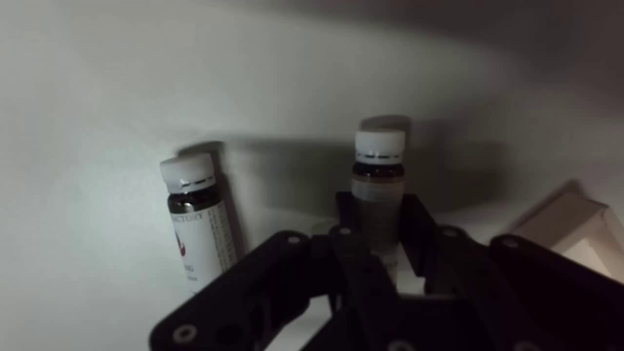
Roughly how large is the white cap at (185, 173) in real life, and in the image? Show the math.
Real size ≈ 2.1 cm
Edge pixels: (163, 178), (213, 168)
Size in pixels = √((213 − 163)² + (178 − 168)²) = 51 px
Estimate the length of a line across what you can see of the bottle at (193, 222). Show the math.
Real size ≈ 2.3 cm
Edge pixels: (173, 228), (226, 215)
Size in pixels = √((226 − 173)² + (228 − 215)²) = 55 px
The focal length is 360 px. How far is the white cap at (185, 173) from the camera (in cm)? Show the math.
Depth = focal length × real size / size in pixels = 360 × 2.1 / 51 = 14.8 cm
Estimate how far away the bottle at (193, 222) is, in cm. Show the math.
Depth = focal length × real size / size in pixels = 360 × 2.3 / 55 = 15.1 cm
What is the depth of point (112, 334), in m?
0.191
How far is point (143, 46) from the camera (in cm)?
15.8
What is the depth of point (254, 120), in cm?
16.8
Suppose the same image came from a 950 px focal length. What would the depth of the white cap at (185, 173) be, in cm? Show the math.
Depth = focal length × real size / size in pixels = 950 × 2.1 / 51 = 39.1 cm
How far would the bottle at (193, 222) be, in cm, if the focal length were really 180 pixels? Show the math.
Depth = focal length × real size / size in pixels = 180 × 2.3 / 55 = 7.5 cm
